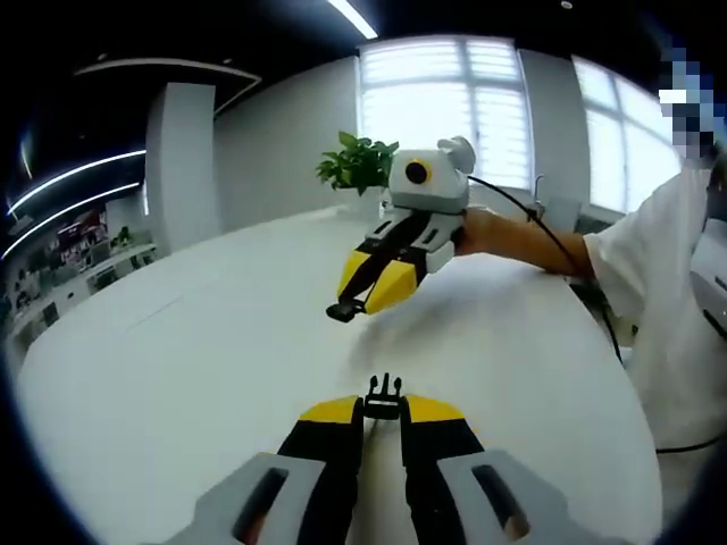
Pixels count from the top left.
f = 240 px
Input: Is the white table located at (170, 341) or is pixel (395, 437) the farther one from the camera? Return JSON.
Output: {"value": "white table located at (170, 341)"}
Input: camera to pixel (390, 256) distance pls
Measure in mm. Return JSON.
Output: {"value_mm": 221}
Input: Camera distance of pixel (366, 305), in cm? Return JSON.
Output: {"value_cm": 17.3}
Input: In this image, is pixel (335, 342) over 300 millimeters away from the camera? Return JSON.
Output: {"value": false}
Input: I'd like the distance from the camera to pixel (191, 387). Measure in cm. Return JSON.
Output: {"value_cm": 13.9}
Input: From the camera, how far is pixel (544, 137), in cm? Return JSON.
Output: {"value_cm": 150.1}
